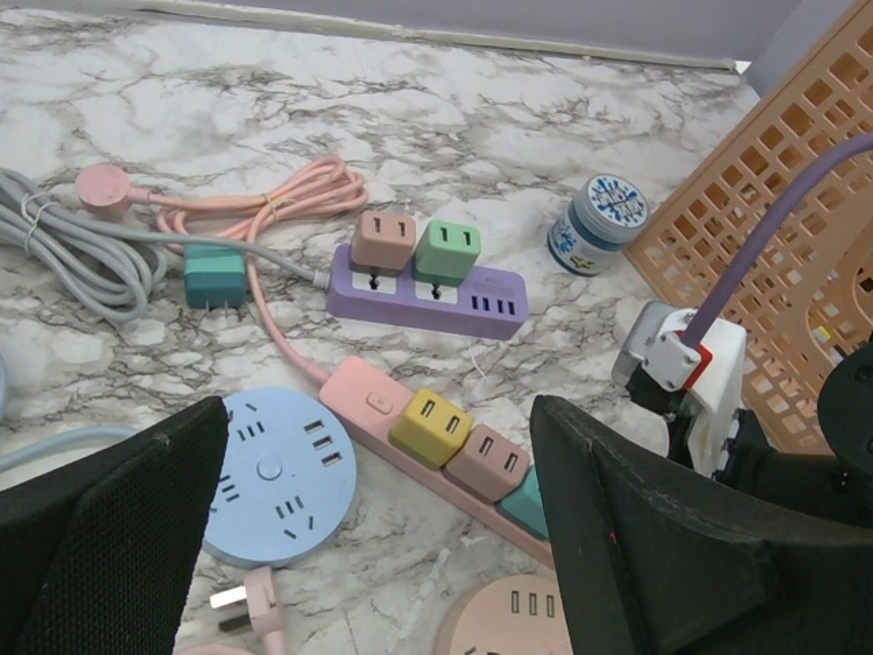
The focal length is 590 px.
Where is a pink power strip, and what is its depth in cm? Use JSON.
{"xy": [364, 396], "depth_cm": 40.3}
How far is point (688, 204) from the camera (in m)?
0.514
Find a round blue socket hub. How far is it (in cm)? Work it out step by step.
Location: (284, 498)
Endpoints: (271, 565), (298, 392)
Size in pixels = sqrt((298 - 271)^2 + (565 - 392)^2) = 175 px
Real size: about 10.6 cm
Distance from the camera = focal length * real size / size in pixels = 590 * 10.6 / 175 = 35.7 cm
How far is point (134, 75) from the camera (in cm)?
52.2
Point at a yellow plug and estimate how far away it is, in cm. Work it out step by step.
Location: (433, 426)
Endpoints: (404, 412), (459, 448)
Size in pixels = sqrt((459 - 404)^2 + (448 - 412)^2) = 66 px
Real size: about 3.9 cm
Distance from the camera = focal length * real size / size in pixels = 590 * 3.9 / 66 = 34.9 cm
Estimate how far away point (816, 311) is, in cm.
53.1
